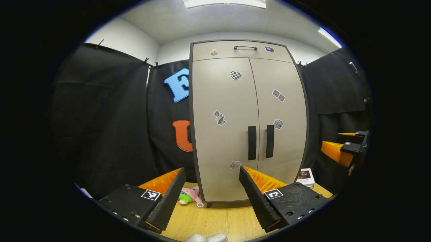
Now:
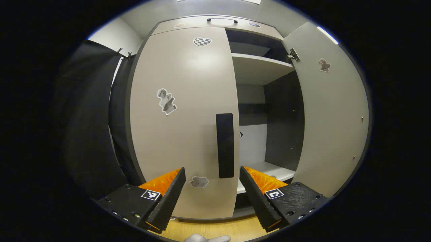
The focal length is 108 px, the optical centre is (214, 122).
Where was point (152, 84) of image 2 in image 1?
[209, 107]
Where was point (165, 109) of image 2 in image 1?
[219, 123]
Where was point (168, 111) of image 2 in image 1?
[221, 123]
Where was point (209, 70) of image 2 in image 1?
[243, 99]
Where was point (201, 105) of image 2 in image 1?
[239, 120]
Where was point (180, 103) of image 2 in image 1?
[228, 119]
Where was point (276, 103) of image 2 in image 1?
hidden
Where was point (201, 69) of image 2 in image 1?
[238, 99]
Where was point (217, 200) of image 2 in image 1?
hidden
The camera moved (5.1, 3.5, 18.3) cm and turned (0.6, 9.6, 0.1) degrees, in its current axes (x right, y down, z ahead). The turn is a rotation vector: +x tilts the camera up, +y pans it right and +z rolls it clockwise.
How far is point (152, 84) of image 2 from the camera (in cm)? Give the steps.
Same point in image 1: (209, 107)
Lens distortion: too large to triangulate
Estimated depth ≈ 19.1 cm
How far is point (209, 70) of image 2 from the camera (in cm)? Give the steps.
Same point in image 1: (243, 99)
Lens distortion: too large to triangulate
Estimated depth ≈ 20.6 cm
